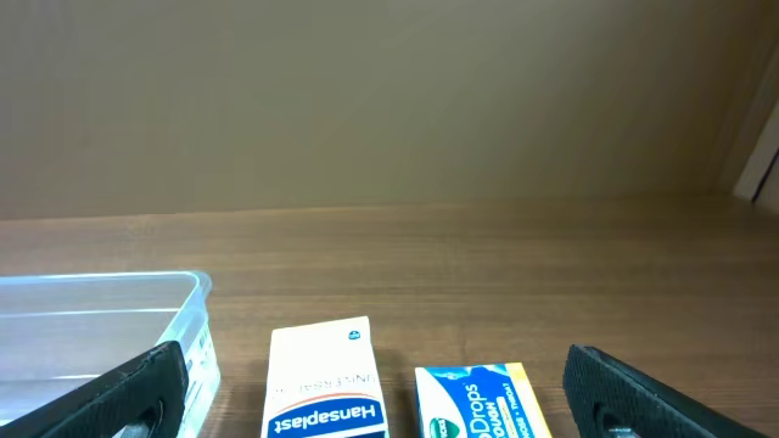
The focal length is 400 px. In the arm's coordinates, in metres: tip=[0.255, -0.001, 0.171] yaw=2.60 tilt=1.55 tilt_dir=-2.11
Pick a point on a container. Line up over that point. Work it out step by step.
Container: pixel (85, 320)
Spot straight below the gripper: below the image
Offset right in the image ~ -0.248 m
Offset up in the image ~ 0.174 m
Image right, in the arm's axes = (cos(yaw), sin(yaw)) = (cos(2.60), sin(2.60)) = (-0.857, 0.516)
Image up, in the arm's axes = (-sin(yaw), cos(yaw)) = (-0.516, -0.857)
Move = offset right * image right + offset up * image up = -0.248 * (-0.857, 0.516) + 0.174 * (-0.516, -0.857) = (0.123, -0.277) m
Goal = tip + move = (0.255, -0.001) + (0.123, -0.277) = (0.378, -0.278) m
Length of the move = sqrt(0.123**2 + (-0.277)**2) = 0.303 m
Lined up already (within 0.02 m)? 0.303 >= 0.02, so no
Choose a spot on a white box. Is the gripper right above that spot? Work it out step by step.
White box: pixel (323, 396)
Spot straight below the gripper: below the image
Offset right in the image ~ -0.050 m
Offset up in the image ~ 0.116 m
Image right, in the arm's axes = (cos(yaw), sin(yaw)) = (cos(2.60), sin(2.60)) = (-0.857, 0.516)
Image up, in the arm's axes = (-sin(yaw), cos(yaw)) = (-0.516, -0.857)
Move = offset right * image right + offset up * image up = -0.050 * (-0.857, 0.516) + 0.116 * (-0.516, -0.857) = (-0.017, -0.125) m
Goal = tip + move = (0.255, -0.001) + (-0.017, -0.125) = (0.238, -0.126) m
Length of the move = sqrt((-0.017)**2 + (-0.125)**2) = 0.126 m
Lined up (within 0.02 m)? 0.126 >= 0.02, so no
